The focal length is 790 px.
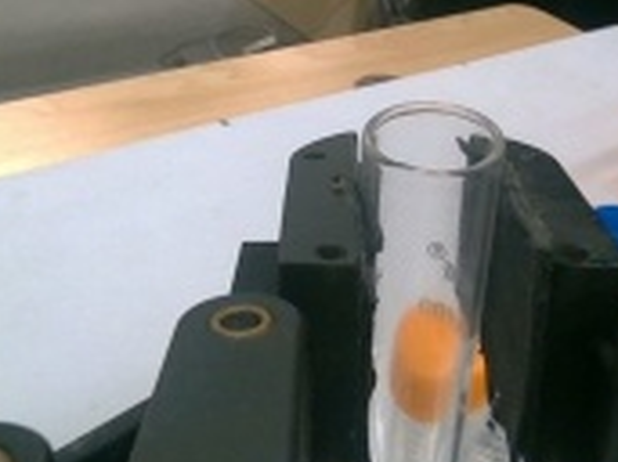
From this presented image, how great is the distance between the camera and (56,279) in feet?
1.086

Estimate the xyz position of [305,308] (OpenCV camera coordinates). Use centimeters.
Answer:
(0.0, 0.8, 8.2)

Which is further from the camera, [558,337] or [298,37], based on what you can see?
[298,37]

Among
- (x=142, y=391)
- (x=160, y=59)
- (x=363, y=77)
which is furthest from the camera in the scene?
(x=160, y=59)

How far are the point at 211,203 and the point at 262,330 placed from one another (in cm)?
31.8

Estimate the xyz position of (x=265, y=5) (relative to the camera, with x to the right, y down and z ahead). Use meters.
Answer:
(-0.125, -0.660, 2.267)

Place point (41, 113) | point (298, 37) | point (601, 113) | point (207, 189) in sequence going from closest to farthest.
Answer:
point (207, 189)
point (41, 113)
point (601, 113)
point (298, 37)

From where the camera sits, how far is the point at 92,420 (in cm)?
27.8

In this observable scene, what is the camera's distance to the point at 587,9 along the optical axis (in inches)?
54.65

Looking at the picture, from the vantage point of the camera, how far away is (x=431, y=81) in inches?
20.79

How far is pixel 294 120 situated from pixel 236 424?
0.408m

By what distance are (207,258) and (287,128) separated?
128 mm

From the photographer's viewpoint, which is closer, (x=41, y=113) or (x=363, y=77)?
(x=41, y=113)

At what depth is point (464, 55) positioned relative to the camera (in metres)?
0.616

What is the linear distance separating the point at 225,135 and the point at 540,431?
1.208ft

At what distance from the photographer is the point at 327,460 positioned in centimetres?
8.8

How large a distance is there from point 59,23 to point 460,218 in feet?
6.829

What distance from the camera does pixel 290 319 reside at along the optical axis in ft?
0.243

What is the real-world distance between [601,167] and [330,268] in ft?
1.372

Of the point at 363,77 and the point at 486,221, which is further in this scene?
the point at 363,77

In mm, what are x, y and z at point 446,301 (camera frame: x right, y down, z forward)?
(16, 8, 91)

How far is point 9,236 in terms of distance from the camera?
1.147 feet

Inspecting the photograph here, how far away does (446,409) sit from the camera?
98 mm
